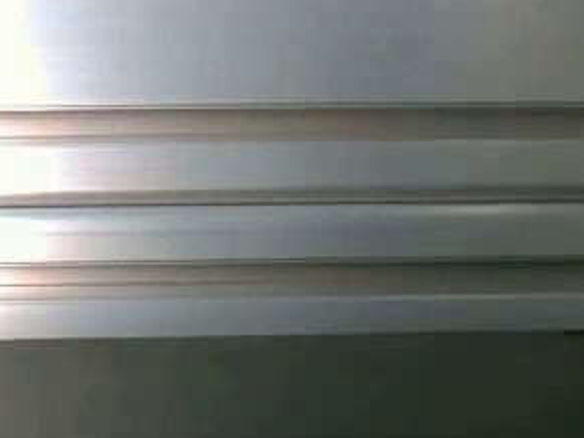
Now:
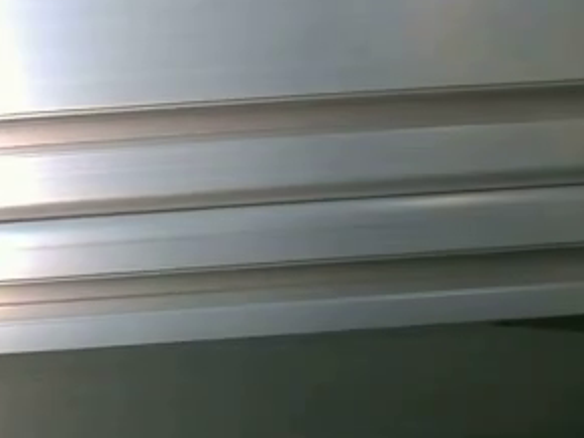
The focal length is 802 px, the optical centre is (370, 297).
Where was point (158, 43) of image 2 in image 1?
[238, 45]
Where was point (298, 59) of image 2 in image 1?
[366, 67]
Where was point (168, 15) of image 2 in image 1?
[249, 19]
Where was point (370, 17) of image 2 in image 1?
[437, 31]
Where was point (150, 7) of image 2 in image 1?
[233, 11]
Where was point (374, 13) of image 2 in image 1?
[441, 28]
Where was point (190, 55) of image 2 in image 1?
[267, 58]
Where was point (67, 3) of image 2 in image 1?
[155, 3]
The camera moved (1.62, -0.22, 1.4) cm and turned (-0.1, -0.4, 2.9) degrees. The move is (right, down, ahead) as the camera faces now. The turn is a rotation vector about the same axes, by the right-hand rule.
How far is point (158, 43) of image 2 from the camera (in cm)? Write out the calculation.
In image 1: (238, 45)
Lens distortion: small
Without the rotation = (238, 45) rotated by (0.1, 0.4, -2.9) degrees = (231, 51)
Shift in x = 231 − 158 = 73 px
Pixels from centre = 231 − 370 = -139 px
Depth = (focal length × move right − pixels from centre × move ahead) / shift = (802 × 1.62 − (-139) × 1.4) / 73 = (1299.24 − (-194.6)) / 73 = 1493.84 / 73 = 20.5 cm
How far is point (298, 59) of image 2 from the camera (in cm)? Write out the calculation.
In image 1: (366, 67)
Lens distortion: small
Without the rotation = (366, 67) rotated by (0.1, 0.4, -2.9) degrees = (360, 66)
Shift in x = 360 − 298 = 62 px
Pixels from centre = 360 − 370 = -10 px
Depth = (focal length × move right − pixels from centre × move ahead) / shift = (802 × 1.62 − (-10) × 1.4) / 62 = (1299.24 − (-14)) / 62 = 1313.24 / 62 = 21.2 cm
